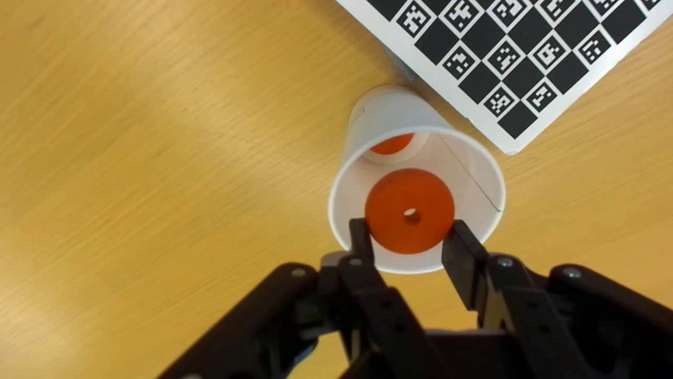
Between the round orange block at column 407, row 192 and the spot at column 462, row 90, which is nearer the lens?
the round orange block at column 407, row 192
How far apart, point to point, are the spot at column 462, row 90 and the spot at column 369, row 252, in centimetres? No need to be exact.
about 16cm
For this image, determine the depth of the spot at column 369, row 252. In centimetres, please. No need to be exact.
about 14cm
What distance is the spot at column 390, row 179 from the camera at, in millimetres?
about 163mm
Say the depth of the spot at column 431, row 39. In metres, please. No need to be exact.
about 0.23m
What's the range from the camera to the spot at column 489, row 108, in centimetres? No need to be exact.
about 26cm
